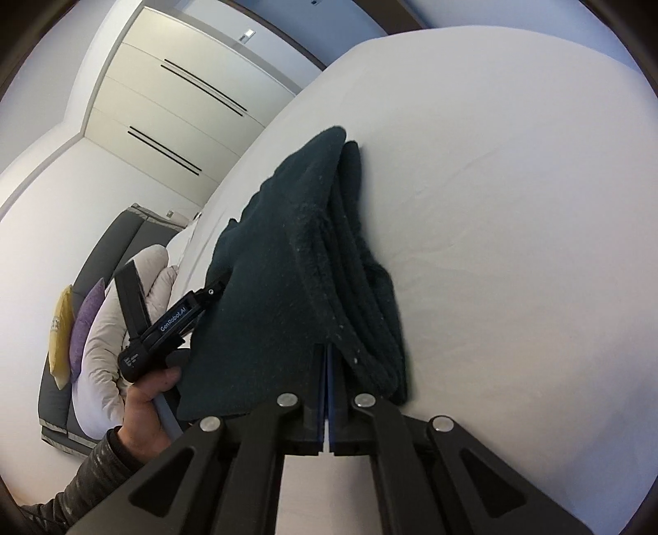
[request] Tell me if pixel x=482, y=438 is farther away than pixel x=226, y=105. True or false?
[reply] false
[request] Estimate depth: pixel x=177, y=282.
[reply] approximately 0.937 meters
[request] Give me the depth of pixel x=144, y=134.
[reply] approximately 1.744 meters
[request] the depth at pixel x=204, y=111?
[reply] approximately 1.748 meters
